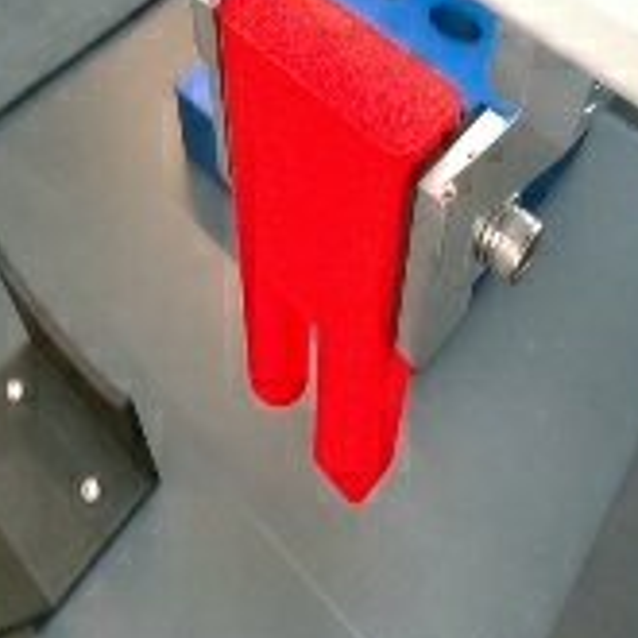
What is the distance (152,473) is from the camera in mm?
342

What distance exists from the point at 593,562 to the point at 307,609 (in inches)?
6.21

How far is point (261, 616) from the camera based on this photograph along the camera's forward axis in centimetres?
32.1

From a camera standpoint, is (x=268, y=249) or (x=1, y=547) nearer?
(x=268, y=249)

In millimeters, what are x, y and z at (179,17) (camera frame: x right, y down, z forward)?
(-128, -208, 558)

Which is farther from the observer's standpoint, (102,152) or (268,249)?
(102,152)

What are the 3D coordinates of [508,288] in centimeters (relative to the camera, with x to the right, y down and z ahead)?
(13.2, -1.6, 42.4)

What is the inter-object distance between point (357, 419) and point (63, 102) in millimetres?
437

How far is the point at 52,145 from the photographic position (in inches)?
18.93

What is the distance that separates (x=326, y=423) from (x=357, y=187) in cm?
7.1

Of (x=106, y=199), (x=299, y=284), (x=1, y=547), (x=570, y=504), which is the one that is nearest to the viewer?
(x=299, y=284)

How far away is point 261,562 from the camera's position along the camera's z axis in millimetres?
335

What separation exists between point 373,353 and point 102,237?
1.139 feet

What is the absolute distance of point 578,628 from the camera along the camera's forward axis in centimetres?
30.6

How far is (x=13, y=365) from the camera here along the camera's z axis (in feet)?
1.244

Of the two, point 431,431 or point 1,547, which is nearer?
point 1,547

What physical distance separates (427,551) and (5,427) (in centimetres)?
25.8

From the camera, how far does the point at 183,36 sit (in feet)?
1.791

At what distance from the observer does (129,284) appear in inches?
16.54

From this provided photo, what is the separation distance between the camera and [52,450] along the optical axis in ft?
1.162

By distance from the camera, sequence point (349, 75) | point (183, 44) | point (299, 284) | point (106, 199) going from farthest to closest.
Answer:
point (183, 44)
point (106, 199)
point (299, 284)
point (349, 75)

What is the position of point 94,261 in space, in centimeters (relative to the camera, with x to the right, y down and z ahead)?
(-16.1, -3.1, 42.9)

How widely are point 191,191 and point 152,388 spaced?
0.132 metres
